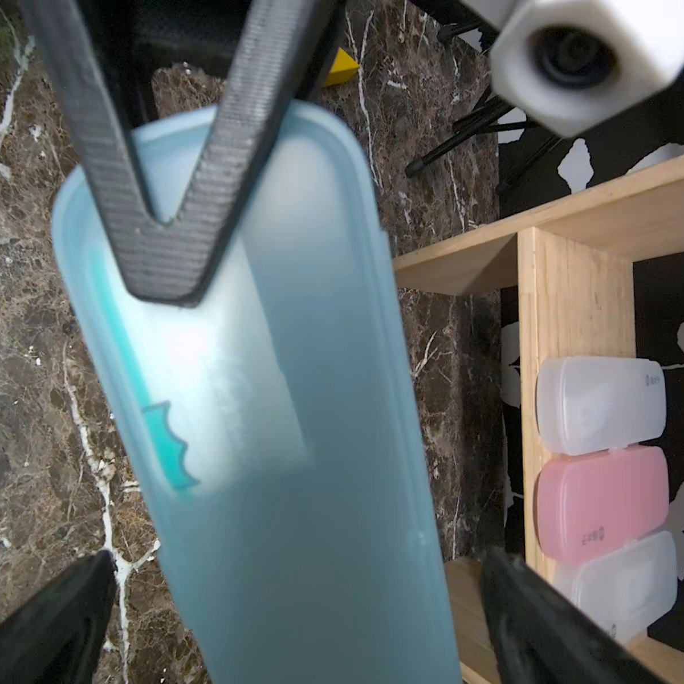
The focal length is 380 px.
Measure how far the light blue case near x=258, y=388 sits above or below the gripper's centerline in the wrist view. In mm, please. Count up as positive. +38
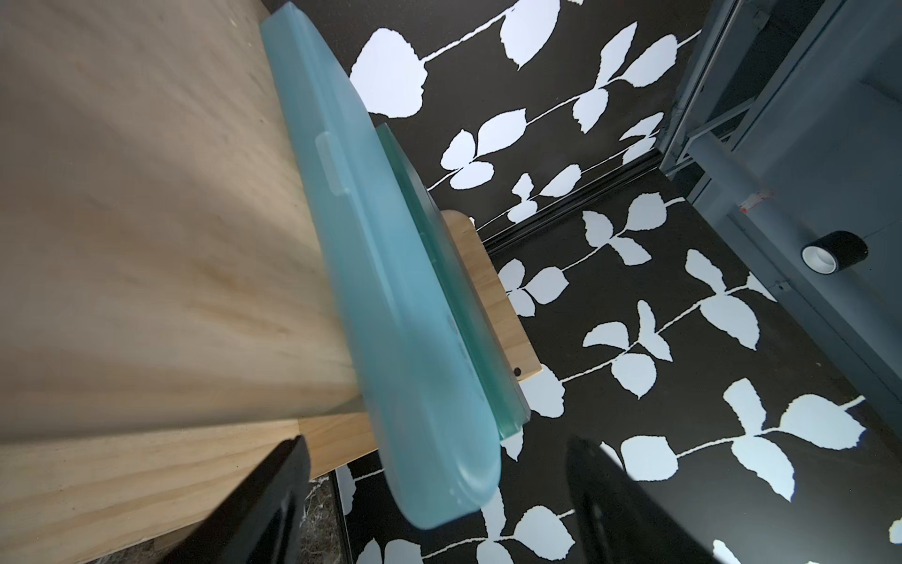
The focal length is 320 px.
Measure how far the light blue case near x=421, y=388 sits above or below the gripper's centerline in the wrist view. In mm, please. Positive means up. +20
